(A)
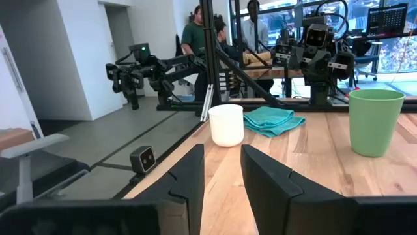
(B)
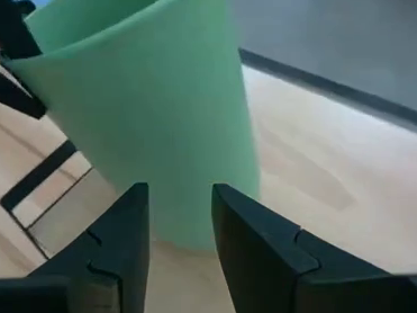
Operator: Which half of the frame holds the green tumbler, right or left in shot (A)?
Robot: right
